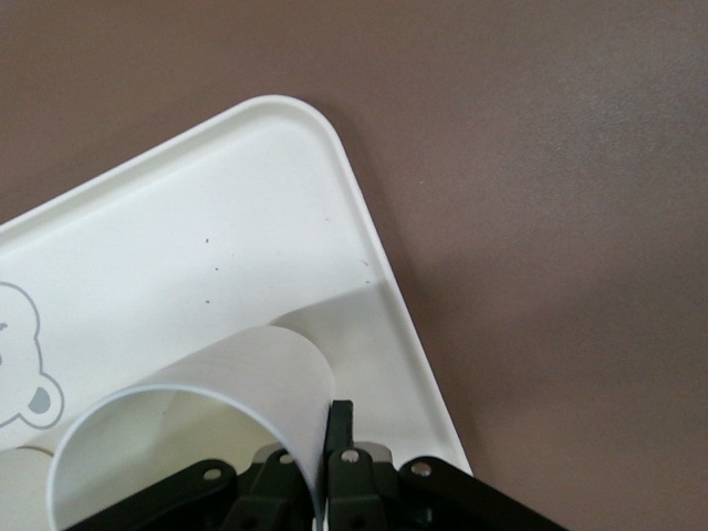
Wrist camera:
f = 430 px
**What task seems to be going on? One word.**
Grasping

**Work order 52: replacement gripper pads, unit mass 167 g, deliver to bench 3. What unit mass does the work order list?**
The work order lists a unit mass of 167 g.

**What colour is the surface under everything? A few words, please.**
Dull reddish brown

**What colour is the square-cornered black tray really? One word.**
White

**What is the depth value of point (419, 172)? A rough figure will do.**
19 cm.

